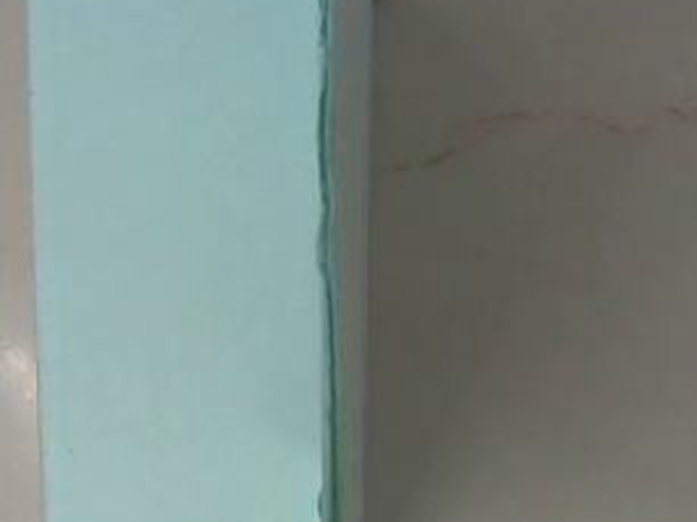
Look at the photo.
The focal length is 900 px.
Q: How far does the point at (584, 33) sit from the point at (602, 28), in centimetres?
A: 0.4 cm
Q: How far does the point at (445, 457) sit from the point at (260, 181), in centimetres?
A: 12.4 cm
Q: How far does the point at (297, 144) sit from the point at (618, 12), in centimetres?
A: 11.6 cm
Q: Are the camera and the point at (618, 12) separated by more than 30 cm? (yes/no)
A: no
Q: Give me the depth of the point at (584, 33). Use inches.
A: Approximately 7.9 in.
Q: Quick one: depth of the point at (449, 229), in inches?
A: It's roughly 8.3 in from the lens.
